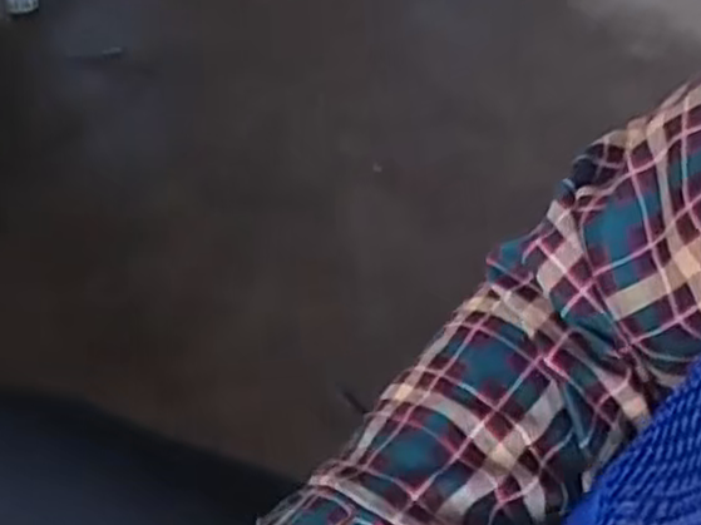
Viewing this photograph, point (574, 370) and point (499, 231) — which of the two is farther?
point (499, 231)

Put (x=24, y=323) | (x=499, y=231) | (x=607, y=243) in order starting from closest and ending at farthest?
(x=607, y=243) → (x=24, y=323) → (x=499, y=231)

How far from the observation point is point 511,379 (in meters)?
0.350

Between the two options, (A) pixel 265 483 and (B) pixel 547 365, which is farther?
(A) pixel 265 483

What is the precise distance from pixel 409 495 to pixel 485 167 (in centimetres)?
114.0

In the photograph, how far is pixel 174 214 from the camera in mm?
1336

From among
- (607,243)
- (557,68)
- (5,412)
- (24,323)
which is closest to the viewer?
(607,243)

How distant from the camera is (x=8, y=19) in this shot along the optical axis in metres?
1.771

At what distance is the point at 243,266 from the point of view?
1.261 m

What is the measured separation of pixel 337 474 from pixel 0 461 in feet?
0.556

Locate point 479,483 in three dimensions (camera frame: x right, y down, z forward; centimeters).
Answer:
(4.5, 7.8, 32.8)

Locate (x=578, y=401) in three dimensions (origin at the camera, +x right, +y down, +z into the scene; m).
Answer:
(0.085, 0.052, 0.353)

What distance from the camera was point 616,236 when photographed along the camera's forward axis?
1.106 ft

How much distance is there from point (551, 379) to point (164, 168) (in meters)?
1.194

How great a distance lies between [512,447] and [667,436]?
0.210 feet

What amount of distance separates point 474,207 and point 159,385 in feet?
1.844

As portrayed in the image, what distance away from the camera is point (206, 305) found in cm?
125.2

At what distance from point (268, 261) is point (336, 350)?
0.157m

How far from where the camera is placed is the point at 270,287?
1.250 m

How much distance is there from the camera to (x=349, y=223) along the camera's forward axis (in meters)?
1.319

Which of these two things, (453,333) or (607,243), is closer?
(607,243)

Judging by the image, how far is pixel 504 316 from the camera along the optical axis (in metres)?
0.371

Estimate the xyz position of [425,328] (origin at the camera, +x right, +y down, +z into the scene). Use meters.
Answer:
(0.100, 0.091, 1.251)
